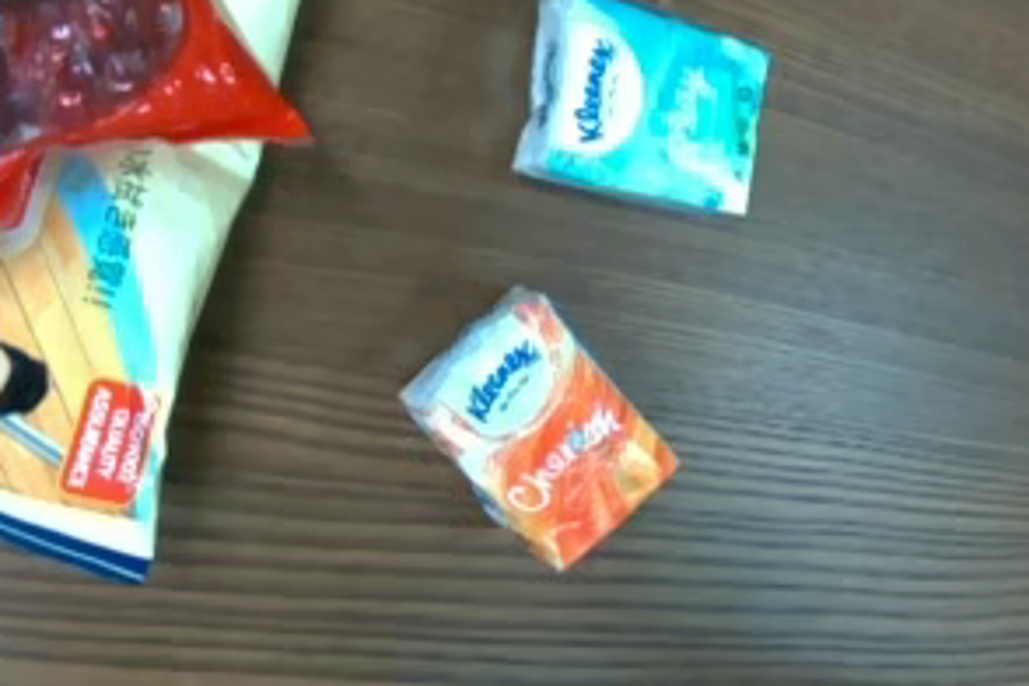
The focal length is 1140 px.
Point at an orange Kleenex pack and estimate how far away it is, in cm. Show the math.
Position in the image: (516, 400)
Endpoints: (462, 338), (618, 527)
Size in pixels = sqrt((618 - 462)^2 + (527 - 338)^2) = 245 px
Actual size ≈ 7.4 cm
Depth = focal length * actual size / size in pixels = 1140 * 7.4 / 245 = 34.4 cm
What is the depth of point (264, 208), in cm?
31.5
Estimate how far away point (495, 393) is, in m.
0.328
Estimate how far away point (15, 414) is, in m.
0.255
